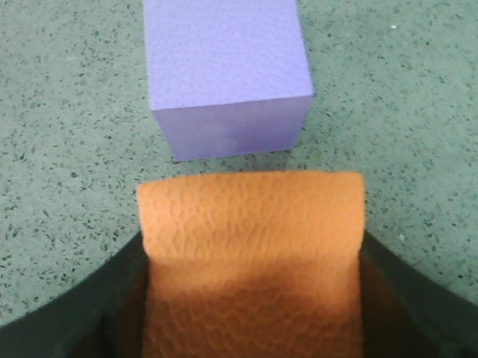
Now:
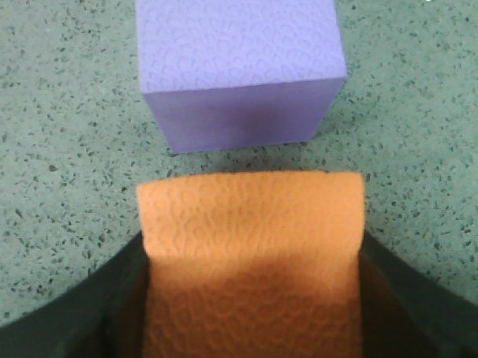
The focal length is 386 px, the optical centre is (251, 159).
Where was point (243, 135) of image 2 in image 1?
[234, 144]
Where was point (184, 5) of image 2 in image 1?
[184, 40]
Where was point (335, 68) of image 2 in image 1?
[304, 88]
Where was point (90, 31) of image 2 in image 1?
[104, 59]
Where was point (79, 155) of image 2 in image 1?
[96, 164]
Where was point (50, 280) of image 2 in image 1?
[73, 269]
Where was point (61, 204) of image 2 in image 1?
[82, 205]
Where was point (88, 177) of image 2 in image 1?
[104, 181]
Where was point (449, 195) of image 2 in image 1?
[413, 194]
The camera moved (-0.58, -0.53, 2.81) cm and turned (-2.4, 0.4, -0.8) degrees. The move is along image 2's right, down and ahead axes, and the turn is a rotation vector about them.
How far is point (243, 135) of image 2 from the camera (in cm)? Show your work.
Same point in image 1: (234, 144)
Lens distortion: small
Corrected for the turn = (234, 144) rotated by (2.4, -0.4, 0.8) degrees = (232, 128)
Shift in x = 232 - 243 = -11 px
Pixels from centre = 232 - 251 = -19 px
Depth = (focal length * move right - pixels from centre * move ahead) / shift = (386 * (-0.58) - (-19) * 2.81) / (-11) = (-223.88 - (-53.39)) / (-11) = -170.49 / (-11) = 15.5 cm
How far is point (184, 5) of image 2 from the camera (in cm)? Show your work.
Same point in image 1: (184, 40)
Lens distortion: small
Corrected for the turn = (184, 40) rotated by (2.4, -0.4, 0.8) degrees = (182, 21)
Shift in y = 21 - 5 = 16 px
Pixels from centre = 21 - 159 = -138 px
Depth = (focal length * move down - pixels from centre * move ahead) / shift = (386 * (-0.53) - (-138) * 2.81) / 16 = (-204.58 - (-387.78)) / 16 = 183.2 / 16 = 11.4 cm
